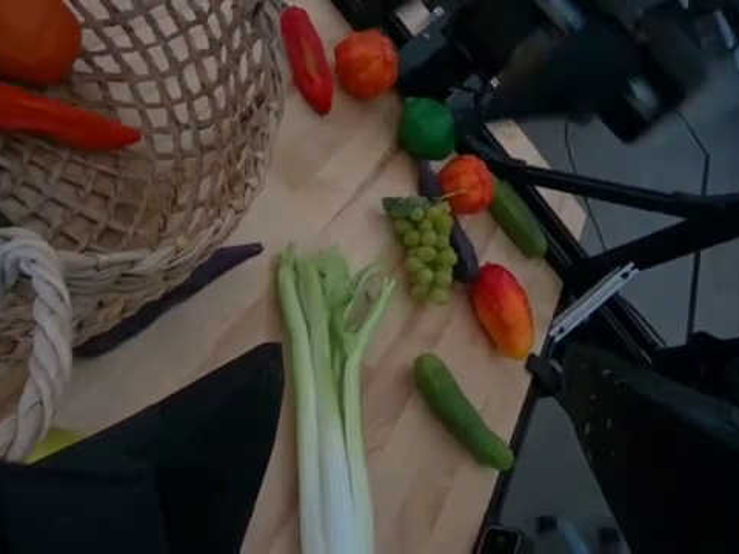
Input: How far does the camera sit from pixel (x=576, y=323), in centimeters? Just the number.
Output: 70.1
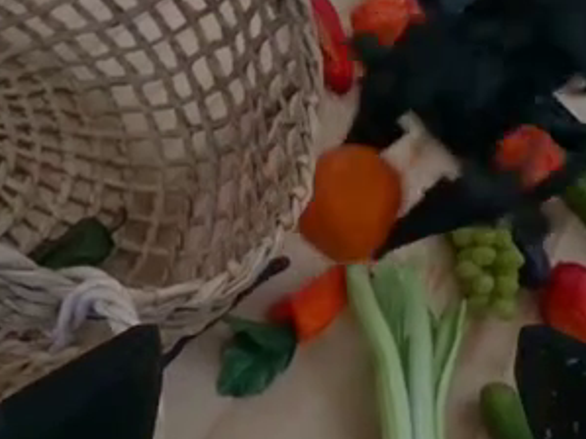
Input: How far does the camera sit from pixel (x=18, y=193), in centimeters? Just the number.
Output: 41.6
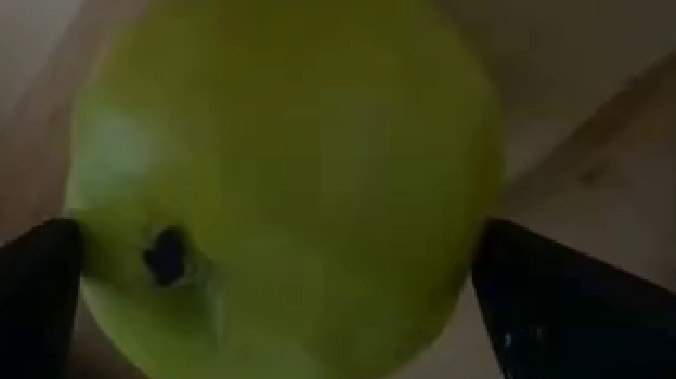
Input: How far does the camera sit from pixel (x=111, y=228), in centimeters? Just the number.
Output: 9.7
